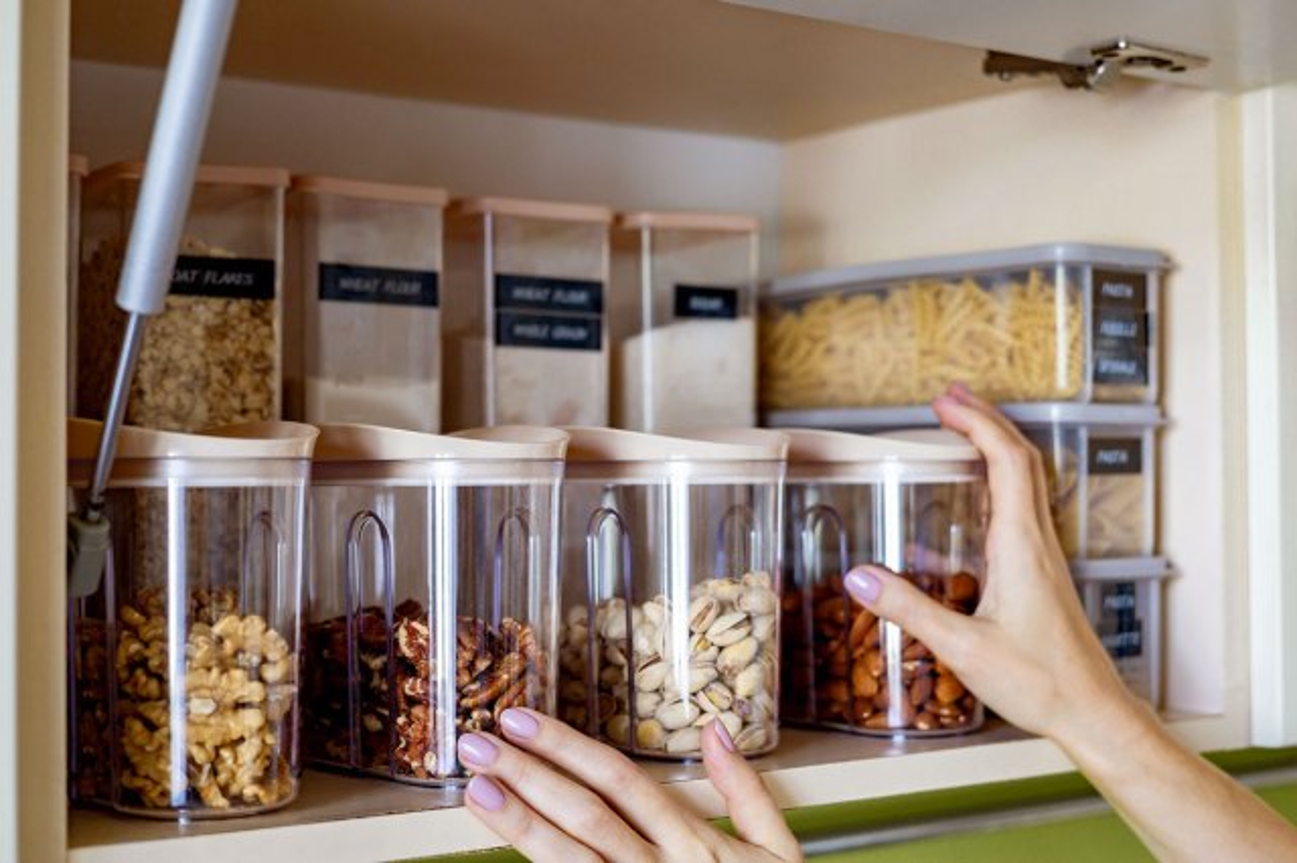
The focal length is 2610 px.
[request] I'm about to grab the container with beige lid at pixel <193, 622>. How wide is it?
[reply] 0.09 m.
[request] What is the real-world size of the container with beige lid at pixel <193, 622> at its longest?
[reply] 0.16 m.
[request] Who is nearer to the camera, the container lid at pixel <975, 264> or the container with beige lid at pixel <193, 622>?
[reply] The container with beige lid.
